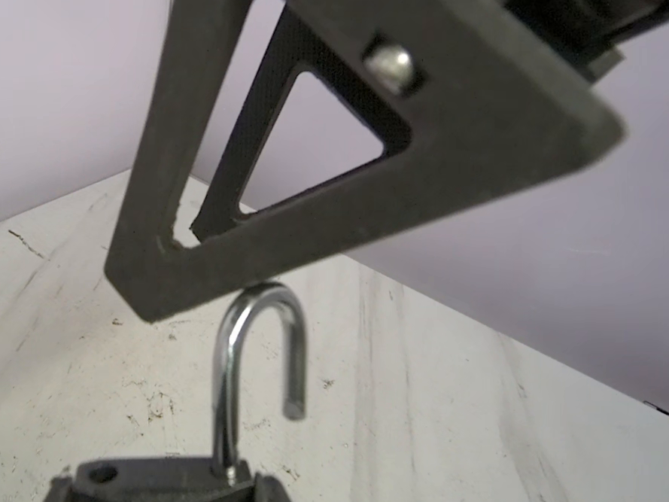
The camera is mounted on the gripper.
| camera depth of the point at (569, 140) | 7.4 cm |
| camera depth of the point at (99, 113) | 63.7 cm |
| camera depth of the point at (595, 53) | 10.5 cm |
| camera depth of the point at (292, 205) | 9.0 cm |
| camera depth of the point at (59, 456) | 34.0 cm |
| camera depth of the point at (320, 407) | 45.6 cm |
